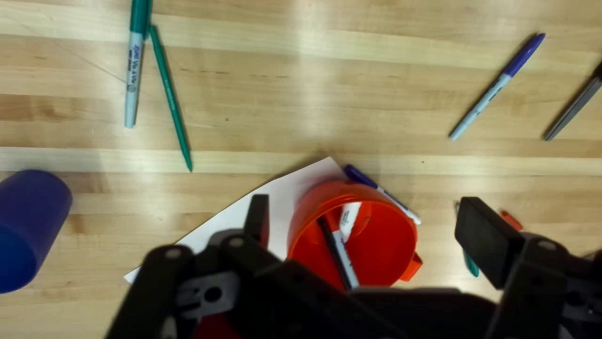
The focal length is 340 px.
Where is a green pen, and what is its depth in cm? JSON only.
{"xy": [166, 78], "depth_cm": 32.2}
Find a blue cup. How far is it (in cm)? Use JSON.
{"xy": [36, 198], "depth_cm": 30.9}
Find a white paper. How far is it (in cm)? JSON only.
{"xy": [287, 187], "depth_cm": 39.7}
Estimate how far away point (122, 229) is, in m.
0.389
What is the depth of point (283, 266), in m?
0.094
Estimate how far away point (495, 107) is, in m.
0.401
